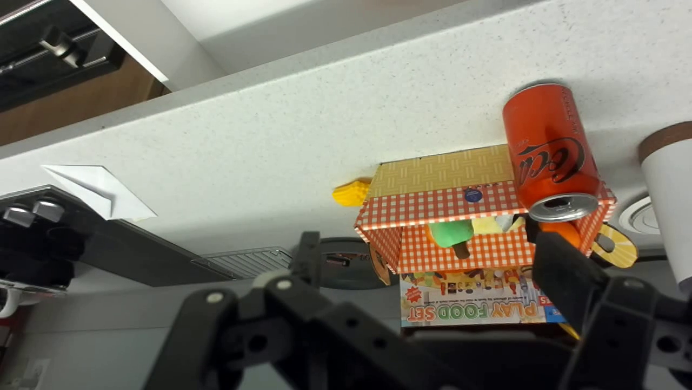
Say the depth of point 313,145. Around 19.2 inches.
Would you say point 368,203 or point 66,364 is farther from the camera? Point 66,364.
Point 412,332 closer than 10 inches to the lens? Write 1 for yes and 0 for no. 0
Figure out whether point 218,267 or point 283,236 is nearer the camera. Point 283,236.
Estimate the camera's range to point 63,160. Around 21.9 inches.
